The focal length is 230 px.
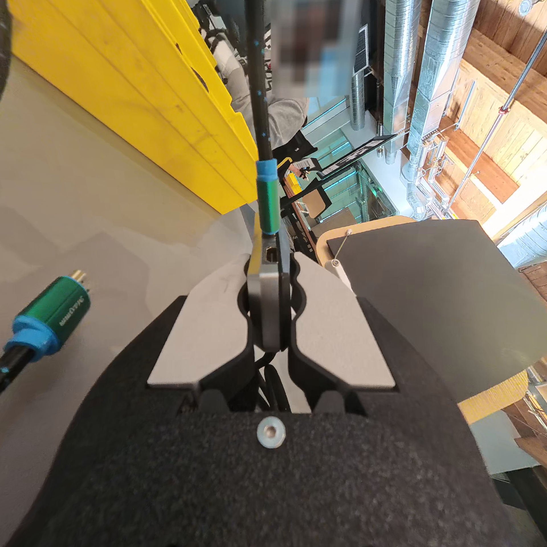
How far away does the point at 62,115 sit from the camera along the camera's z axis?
0.18 meters

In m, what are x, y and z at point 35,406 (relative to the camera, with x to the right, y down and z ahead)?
(-0.102, 0.057, 0.098)

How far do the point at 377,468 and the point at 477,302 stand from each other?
0.49m

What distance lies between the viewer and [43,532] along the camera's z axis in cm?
3.9

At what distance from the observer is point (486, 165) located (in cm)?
348.2

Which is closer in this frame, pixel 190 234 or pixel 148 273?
pixel 148 273

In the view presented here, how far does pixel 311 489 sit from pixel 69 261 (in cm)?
16.8

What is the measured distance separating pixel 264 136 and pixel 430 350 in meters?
0.38

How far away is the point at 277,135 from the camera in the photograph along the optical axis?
1.02 meters

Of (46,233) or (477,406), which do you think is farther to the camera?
(477,406)

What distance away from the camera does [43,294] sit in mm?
89

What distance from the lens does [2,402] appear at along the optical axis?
0.299ft

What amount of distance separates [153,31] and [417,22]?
4350 millimetres

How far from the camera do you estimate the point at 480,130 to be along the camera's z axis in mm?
3430

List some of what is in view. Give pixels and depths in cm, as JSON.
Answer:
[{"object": "worktop", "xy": [103, 236], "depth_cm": 16.8}]

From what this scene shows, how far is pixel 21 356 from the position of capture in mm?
74

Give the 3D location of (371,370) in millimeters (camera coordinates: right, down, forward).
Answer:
(28, 28, 66)
